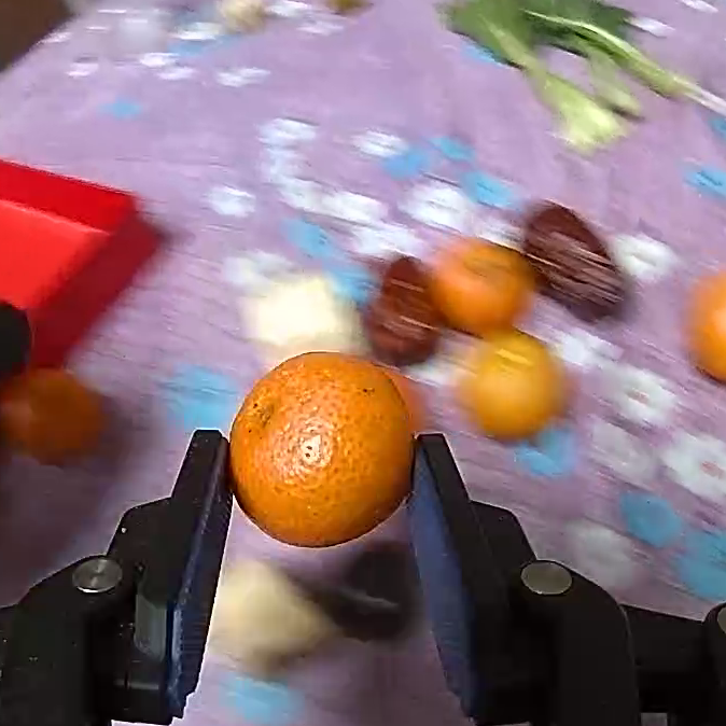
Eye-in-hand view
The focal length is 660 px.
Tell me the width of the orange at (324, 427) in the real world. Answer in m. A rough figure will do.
0.03 m
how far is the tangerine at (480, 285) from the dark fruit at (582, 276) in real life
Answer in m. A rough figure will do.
0.04 m
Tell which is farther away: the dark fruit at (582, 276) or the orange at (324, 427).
the dark fruit
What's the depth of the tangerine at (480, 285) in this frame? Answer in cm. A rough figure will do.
22 cm
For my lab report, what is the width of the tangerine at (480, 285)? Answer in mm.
35 mm
